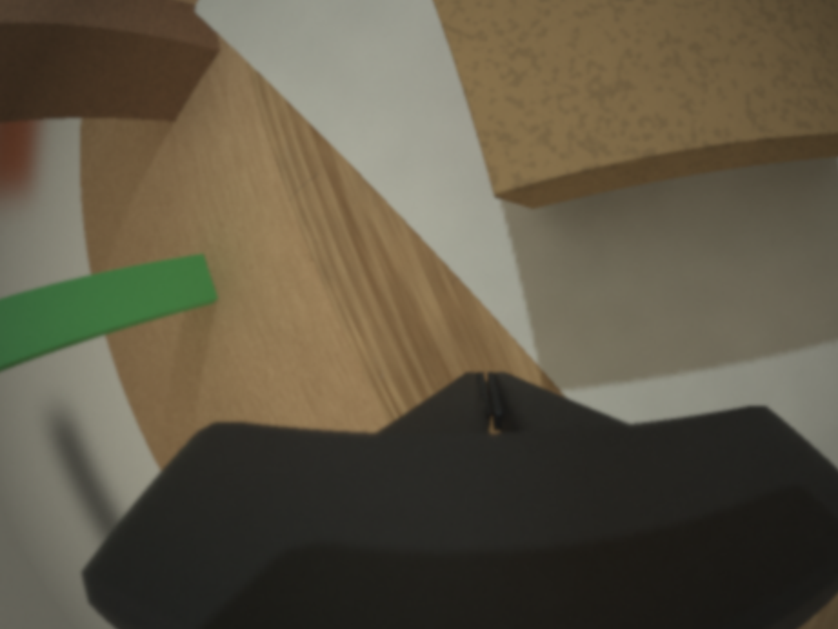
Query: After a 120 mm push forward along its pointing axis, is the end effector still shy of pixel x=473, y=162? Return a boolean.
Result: false
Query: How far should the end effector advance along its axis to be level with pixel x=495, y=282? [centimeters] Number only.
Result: 4.3
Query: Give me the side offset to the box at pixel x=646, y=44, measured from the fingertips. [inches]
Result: right: 1.4
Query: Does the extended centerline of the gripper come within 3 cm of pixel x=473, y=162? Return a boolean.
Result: false
